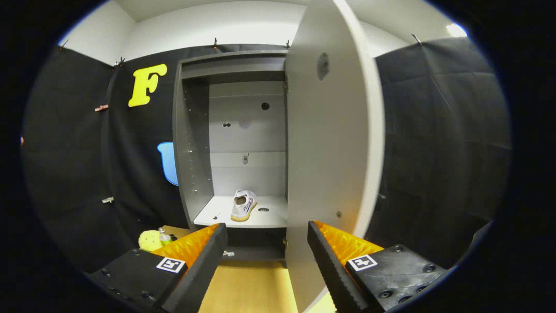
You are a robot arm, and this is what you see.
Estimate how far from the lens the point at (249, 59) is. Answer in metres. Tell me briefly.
The camera is separated from the point at (249, 59) by 0.409 m.
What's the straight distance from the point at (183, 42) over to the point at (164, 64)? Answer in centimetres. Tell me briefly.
A string stretched from the point at (183, 42) to the point at (164, 64) would measure 23.2 cm.
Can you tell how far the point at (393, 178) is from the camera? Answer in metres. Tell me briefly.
The z-distance from the camera to the point at (393, 178) is 0.849 m.
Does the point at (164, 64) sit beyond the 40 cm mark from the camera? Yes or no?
Yes.
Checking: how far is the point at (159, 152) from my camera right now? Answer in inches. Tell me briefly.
In camera coordinates, the point at (159, 152) has a depth of 31.4 in.
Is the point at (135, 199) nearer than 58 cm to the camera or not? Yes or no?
No.
